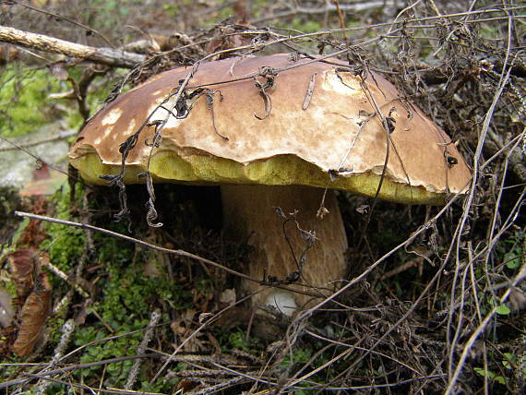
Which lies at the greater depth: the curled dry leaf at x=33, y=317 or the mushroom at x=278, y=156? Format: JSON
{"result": "curled dry leaf"}
